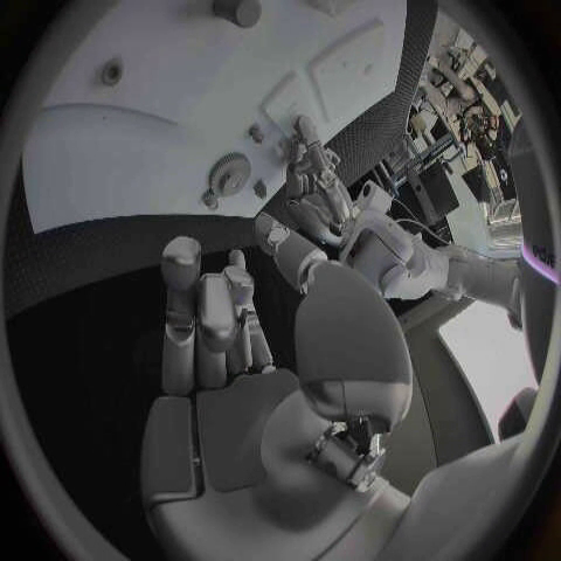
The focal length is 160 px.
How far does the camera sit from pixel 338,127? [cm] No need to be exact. Depth: 22 centimeters.
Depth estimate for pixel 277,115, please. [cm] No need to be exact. Looks like 15 centimeters.
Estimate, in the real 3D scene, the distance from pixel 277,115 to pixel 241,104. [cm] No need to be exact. It's about 5 centimeters.
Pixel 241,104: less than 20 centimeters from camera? yes
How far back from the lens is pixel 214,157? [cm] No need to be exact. 16 centimeters or so.
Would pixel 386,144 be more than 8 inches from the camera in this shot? yes
